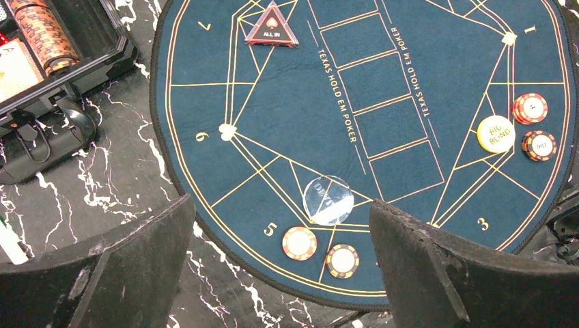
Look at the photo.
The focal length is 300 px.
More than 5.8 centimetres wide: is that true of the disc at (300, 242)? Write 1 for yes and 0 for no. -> 0
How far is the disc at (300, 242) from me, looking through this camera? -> about 36.2 centimetres
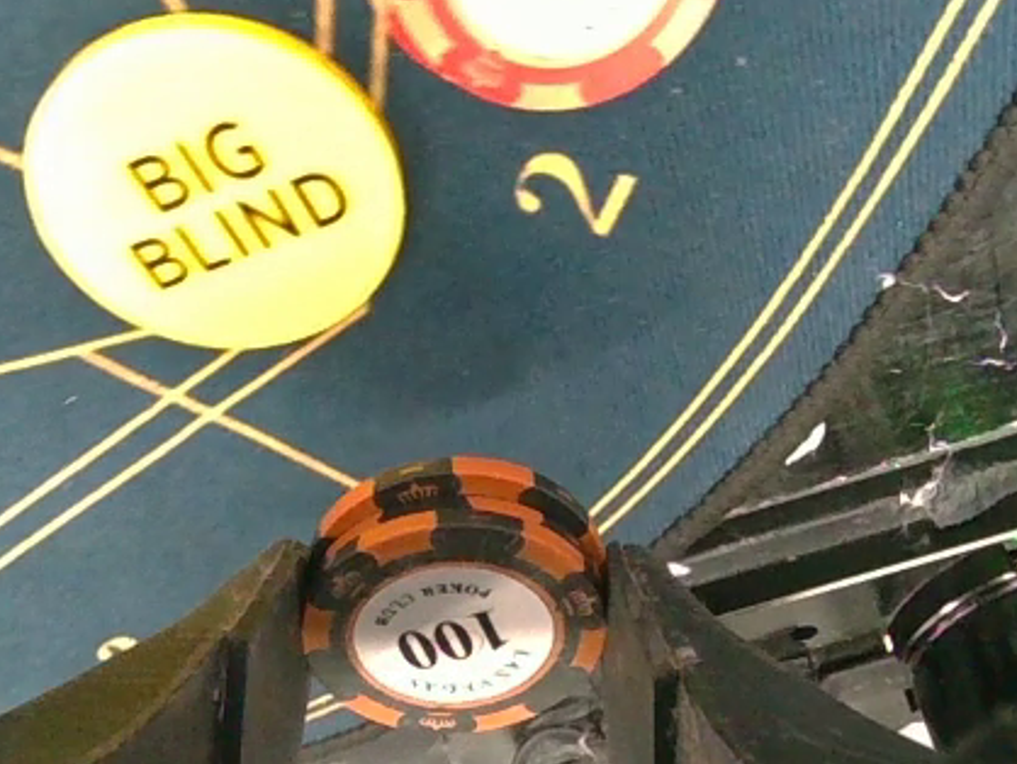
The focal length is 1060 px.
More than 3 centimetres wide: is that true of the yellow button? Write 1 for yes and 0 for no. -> 1
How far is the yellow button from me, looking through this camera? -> about 14.2 centimetres
